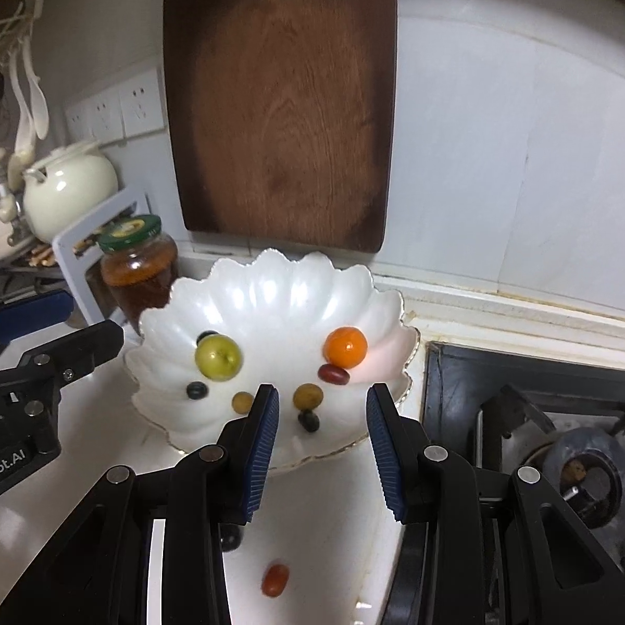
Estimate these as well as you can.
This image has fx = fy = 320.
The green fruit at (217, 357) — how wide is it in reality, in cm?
5.0 centimetres
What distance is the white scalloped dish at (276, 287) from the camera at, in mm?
404 millimetres
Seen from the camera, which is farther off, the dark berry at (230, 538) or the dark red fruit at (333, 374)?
the dark red fruit
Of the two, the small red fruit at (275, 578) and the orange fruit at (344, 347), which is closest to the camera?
the small red fruit
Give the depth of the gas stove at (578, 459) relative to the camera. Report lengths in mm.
188 millimetres
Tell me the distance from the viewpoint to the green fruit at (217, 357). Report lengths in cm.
29.7 centimetres
